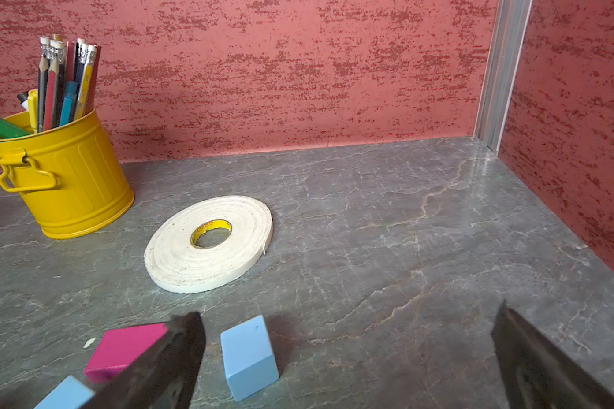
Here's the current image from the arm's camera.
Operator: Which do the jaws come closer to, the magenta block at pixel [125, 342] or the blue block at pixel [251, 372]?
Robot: blue block
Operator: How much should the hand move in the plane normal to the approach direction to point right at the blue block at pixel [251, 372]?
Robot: 6.0 cm left, then 10.8 cm down
